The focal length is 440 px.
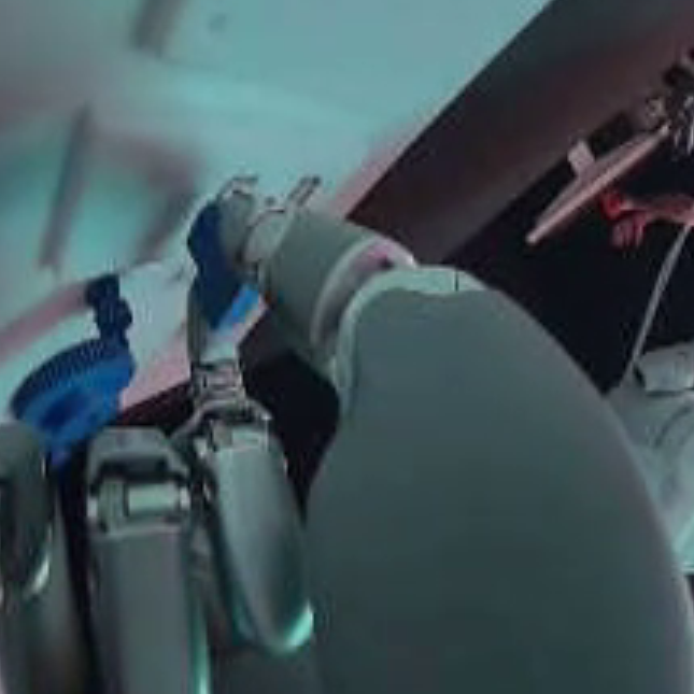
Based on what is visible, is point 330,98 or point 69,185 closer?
point 69,185

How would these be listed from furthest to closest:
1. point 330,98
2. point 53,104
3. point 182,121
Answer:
point 330,98, point 182,121, point 53,104

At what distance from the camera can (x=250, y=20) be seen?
87 millimetres

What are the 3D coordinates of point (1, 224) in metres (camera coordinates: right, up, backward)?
(-0.085, 0.026, -0.087)

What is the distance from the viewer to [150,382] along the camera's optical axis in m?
0.27

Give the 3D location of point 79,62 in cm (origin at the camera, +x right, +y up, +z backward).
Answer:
(-5.4, 4.8, -7.2)

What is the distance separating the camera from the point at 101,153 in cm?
9.1

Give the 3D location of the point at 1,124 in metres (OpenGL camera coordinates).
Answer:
(-0.070, 0.038, -0.068)

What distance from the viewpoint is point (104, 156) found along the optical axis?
0.301 ft

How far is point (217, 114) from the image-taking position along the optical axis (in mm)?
109

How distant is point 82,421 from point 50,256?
92 millimetres

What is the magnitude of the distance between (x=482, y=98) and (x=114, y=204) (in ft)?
0.62

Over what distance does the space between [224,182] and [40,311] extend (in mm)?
74

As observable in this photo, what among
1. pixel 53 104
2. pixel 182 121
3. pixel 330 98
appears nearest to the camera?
pixel 53 104

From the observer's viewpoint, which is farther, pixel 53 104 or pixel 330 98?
pixel 330 98

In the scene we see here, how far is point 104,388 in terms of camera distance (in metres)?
0.18

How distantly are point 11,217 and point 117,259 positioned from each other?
40mm

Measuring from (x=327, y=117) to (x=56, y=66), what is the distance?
93mm

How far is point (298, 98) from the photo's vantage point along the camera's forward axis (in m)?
0.12

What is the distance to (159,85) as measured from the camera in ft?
0.29

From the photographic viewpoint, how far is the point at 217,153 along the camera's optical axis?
0.397 feet

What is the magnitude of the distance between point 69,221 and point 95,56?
3.9 cm
